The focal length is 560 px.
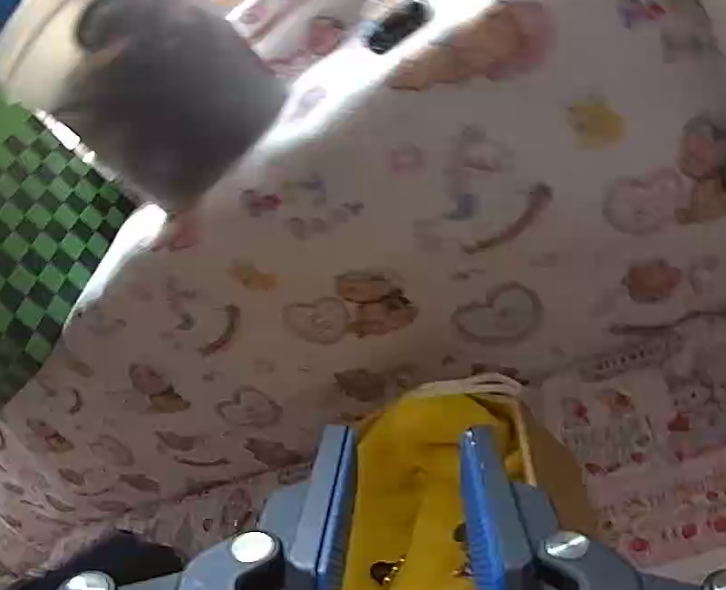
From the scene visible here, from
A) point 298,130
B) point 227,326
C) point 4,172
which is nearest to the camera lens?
point 298,130

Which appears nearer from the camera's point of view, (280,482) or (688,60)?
(688,60)

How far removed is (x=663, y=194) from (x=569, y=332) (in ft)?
0.238

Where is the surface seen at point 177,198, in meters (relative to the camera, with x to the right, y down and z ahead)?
(-0.075, -0.039, 0.213)

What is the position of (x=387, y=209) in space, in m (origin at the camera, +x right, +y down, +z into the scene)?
(0.008, -0.027, 0.175)

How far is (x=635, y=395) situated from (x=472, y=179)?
0.349 feet

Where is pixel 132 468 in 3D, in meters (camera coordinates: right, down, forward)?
(-0.158, 0.116, 0.342)

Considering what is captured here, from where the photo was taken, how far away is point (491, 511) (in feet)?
0.280

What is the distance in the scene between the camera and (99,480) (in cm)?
36.3

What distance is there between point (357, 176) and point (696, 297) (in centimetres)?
13.9

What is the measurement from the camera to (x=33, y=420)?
12.56 inches

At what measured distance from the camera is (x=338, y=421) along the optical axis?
0.269 meters

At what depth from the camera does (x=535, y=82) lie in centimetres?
14.2

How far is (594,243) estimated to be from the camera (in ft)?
0.581

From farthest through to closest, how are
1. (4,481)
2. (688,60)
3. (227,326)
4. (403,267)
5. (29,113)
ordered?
(4,481)
(29,113)
(227,326)
(403,267)
(688,60)

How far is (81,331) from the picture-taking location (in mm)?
250

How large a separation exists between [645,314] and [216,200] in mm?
169

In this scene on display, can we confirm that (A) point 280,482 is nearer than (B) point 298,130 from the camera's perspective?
No

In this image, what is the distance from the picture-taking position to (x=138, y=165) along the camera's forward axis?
20.6 cm

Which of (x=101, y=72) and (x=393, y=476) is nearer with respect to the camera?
(x=101, y=72)

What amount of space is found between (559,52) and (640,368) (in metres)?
0.128

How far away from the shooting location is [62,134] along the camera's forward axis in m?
0.303

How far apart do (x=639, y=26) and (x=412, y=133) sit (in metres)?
0.074
